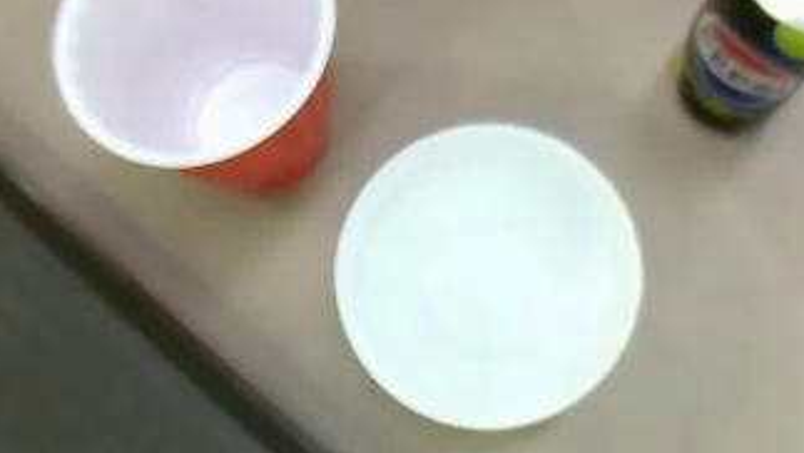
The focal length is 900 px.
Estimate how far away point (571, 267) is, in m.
0.330
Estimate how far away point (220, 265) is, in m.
0.383
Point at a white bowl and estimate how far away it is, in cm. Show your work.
Pixel: (491, 262)
Edge pixels: (380, 169), (597, 385)
Span in pixels = √((597 - 380)² + (385 - 169)²) = 306 px
Actual span ≈ 11.1 cm
Distance = focal length × actual span / span in pixels = 900 × 11.1 / 306 = 32.6 cm
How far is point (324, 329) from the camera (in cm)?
37.6
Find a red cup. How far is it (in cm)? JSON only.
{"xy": [192, 38], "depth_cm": 36.0}
